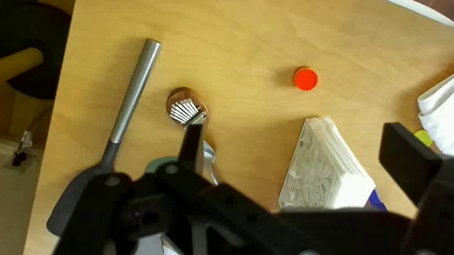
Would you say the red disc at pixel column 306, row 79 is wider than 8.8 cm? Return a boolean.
false
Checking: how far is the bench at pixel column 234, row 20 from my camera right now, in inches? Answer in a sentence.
The bench at pixel column 234, row 20 has a depth from the camera of 18.0 in.
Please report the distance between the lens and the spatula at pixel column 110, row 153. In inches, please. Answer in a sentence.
The camera sees the spatula at pixel column 110, row 153 at a depth of 19.5 in.
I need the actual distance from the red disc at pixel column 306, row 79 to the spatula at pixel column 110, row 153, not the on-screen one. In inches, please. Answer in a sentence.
The real-world distance between the red disc at pixel column 306, row 79 and the spatula at pixel column 110, row 153 is approximately 12.2 in.
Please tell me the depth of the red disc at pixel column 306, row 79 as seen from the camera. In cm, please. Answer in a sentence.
The red disc at pixel column 306, row 79 is at a depth of 47.6 cm.
